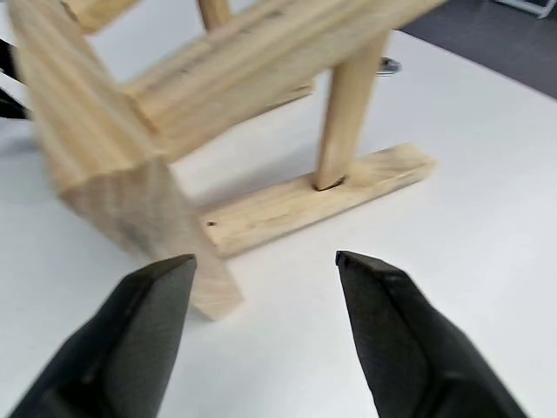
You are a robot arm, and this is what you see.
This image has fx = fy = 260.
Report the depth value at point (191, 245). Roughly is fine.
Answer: 4 in
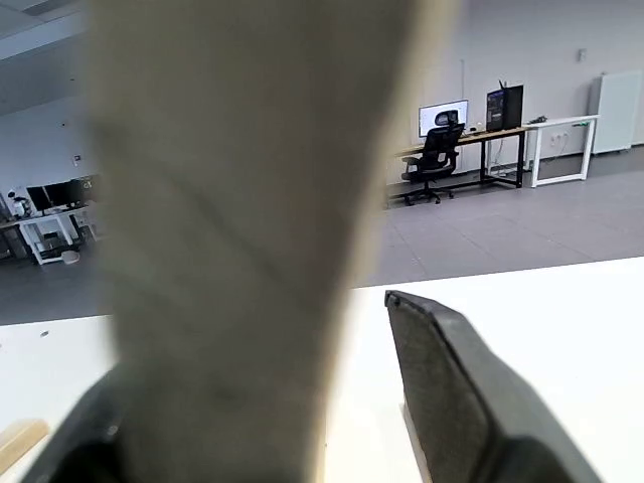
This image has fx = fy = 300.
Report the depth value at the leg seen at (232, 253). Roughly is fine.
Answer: 2 in
